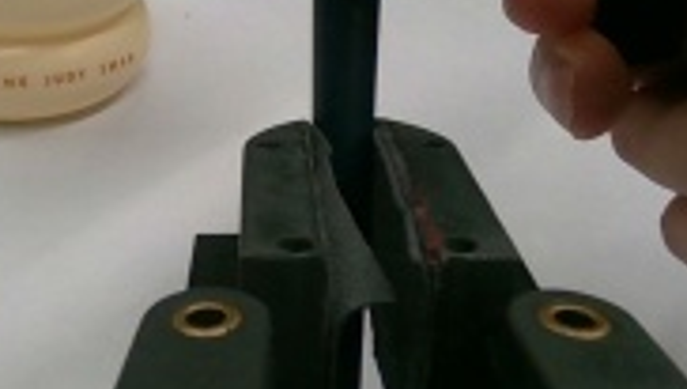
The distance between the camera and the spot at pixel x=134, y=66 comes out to 29 centimetres.
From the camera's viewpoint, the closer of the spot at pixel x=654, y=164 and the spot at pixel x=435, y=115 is the spot at pixel x=654, y=164.
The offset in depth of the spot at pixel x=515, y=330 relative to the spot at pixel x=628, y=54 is -9 centimetres.
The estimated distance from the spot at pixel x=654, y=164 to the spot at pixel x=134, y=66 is 19 centimetres.
